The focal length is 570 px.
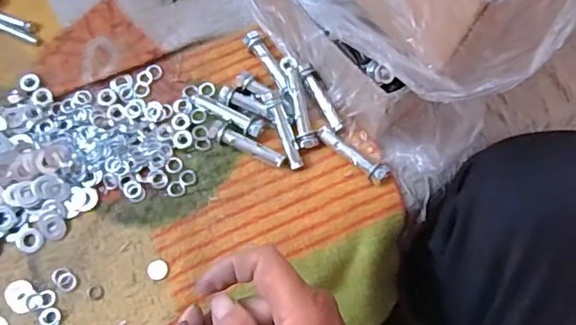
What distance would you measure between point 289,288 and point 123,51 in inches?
9.28

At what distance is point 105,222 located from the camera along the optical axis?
0.389m

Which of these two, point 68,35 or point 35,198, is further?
point 68,35

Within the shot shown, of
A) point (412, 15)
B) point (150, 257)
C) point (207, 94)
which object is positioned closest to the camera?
point (412, 15)

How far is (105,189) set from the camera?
0.393m

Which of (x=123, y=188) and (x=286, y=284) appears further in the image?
(x=123, y=188)

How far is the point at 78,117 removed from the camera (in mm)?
409

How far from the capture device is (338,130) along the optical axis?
410 millimetres

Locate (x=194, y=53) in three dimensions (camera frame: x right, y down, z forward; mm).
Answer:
(-71, -82, 432)

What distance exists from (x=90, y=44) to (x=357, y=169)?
0.220 metres

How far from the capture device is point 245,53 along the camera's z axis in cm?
43.1

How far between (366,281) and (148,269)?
15.2 cm

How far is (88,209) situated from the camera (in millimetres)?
391

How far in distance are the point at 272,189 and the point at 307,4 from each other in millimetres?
139

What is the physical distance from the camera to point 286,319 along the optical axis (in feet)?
0.958

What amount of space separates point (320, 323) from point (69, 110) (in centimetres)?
24.5

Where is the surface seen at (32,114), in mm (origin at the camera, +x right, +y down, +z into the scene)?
(-182, -34, 405)

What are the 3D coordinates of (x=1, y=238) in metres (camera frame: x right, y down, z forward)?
(-0.193, 0.051, 0.383)

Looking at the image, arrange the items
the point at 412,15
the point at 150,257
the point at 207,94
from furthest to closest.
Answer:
1. the point at 207,94
2. the point at 150,257
3. the point at 412,15

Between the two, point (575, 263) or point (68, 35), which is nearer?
point (575, 263)

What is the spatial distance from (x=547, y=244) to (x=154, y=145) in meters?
0.259

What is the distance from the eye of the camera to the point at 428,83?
0.317 metres

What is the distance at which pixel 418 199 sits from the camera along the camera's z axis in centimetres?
40.7
